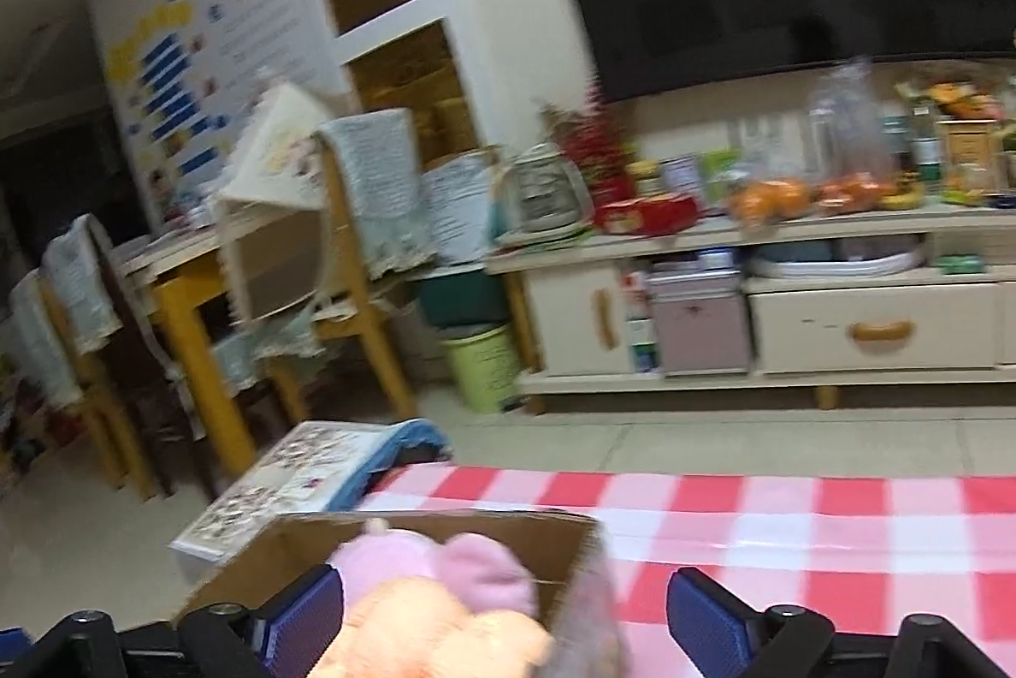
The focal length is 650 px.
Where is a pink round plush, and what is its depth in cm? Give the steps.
Location: (481, 570)
Endpoints: (437, 570), (532, 578)
Apparent size = sqrt((532 - 437)^2 + (578 - 570)^2) = 95 px
True size: about 4.3 cm
Distance = focal length * true size / apparent size = 650 * 4.3 / 95 = 29.4 cm
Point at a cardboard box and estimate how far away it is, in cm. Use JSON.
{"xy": [558, 547], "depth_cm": 30.2}
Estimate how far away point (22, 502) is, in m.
2.335
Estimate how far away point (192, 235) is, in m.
1.441
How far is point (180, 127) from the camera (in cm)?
216.4
